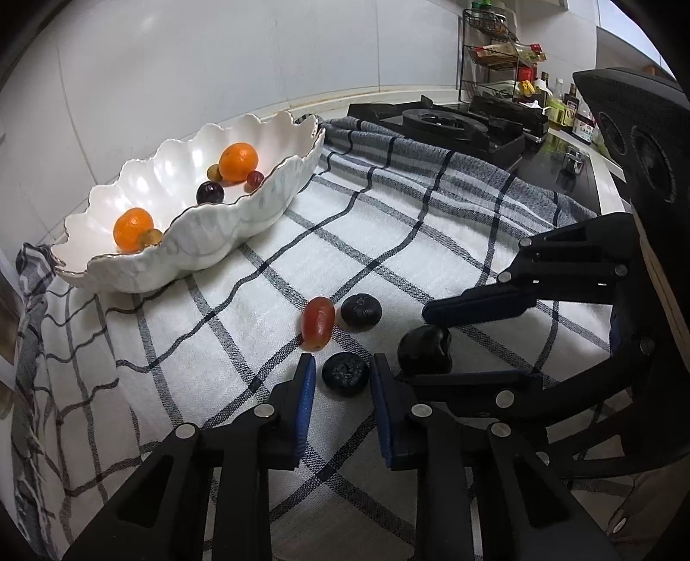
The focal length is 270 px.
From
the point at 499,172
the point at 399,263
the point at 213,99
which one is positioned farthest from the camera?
the point at 213,99

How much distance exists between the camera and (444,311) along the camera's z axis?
127 mm

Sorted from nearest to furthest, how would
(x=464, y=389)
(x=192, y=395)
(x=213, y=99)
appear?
1. (x=464, y=389)
2. (x=192, y=395)
3. (x=213, y=99)

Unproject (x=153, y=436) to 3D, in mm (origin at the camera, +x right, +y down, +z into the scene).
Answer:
(-106, 80, 105)

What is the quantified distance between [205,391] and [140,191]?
0.277m

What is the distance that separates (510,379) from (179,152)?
1.329ft

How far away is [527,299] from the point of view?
10.1 centimetres

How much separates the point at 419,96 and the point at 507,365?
0.732 meters

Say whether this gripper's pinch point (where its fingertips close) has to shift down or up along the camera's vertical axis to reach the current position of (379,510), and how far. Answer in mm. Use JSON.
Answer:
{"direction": "down", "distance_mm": 60}

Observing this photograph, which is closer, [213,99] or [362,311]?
[362,311]

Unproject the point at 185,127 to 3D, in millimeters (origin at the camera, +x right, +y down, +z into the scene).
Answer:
(-229, -243, 281)

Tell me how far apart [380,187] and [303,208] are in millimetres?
77

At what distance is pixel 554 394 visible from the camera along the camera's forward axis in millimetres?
62

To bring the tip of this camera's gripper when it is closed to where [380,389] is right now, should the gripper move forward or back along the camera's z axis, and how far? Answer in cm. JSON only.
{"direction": "back", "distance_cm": 3.7}

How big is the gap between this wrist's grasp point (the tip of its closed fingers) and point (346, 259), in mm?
78

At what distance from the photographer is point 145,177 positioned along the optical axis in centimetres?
24.7

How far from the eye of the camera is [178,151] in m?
0.270

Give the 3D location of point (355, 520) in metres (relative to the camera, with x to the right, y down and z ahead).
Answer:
(0.006, 0.098, 0.083)

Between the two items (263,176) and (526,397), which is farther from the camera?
(263,176)

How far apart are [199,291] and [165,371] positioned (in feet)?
0.206

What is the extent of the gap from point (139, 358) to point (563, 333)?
0.287 m

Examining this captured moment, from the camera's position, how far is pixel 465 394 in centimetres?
9.2

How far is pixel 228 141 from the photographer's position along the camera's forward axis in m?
0.285

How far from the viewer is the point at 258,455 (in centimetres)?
6.1

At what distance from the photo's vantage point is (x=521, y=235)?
0.172m

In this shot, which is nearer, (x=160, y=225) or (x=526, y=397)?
(x=526, y=397)

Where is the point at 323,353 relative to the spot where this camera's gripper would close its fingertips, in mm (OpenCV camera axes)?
(-10, -3, 8)
